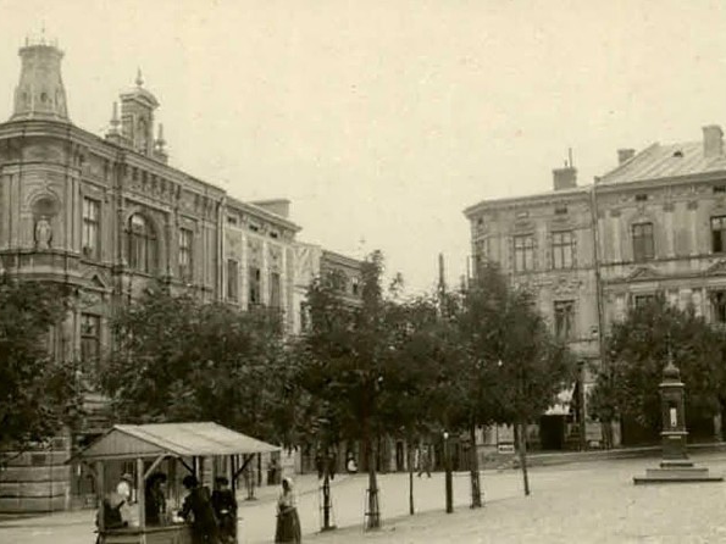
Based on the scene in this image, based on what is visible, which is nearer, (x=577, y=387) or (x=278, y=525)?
(x=278, y=525)

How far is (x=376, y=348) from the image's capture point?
26.6 m

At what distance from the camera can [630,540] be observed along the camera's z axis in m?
19.2

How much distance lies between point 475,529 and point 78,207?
20210mm

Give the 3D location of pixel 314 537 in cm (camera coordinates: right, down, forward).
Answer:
(-102, 556, 2459)

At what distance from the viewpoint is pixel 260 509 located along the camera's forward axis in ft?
115

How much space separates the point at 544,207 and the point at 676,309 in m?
10.3

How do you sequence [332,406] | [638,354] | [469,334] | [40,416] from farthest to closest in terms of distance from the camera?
[638,354]
[469,334]
[332,406]
[40,416]

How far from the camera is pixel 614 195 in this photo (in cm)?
5733

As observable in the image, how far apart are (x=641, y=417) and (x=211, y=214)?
19478 millimetres

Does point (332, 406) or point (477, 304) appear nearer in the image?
point (332, 406)

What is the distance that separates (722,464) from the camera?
41.4m

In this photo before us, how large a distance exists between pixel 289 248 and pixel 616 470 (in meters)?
20.1

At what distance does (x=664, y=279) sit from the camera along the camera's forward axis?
56021 mm

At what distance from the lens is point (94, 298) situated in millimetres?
38968

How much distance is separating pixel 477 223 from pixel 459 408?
31436 millimetres

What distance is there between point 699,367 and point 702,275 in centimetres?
797

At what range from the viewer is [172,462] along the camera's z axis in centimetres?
2344

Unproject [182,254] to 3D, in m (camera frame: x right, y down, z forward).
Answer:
(-6.94, -0.68, 45.10)

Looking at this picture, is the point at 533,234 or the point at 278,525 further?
the point at 533,234

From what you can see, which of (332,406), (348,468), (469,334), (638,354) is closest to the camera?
(332,406)

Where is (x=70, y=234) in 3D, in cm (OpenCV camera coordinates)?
(-939, -119, 3762)

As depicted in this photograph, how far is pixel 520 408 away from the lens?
112ft
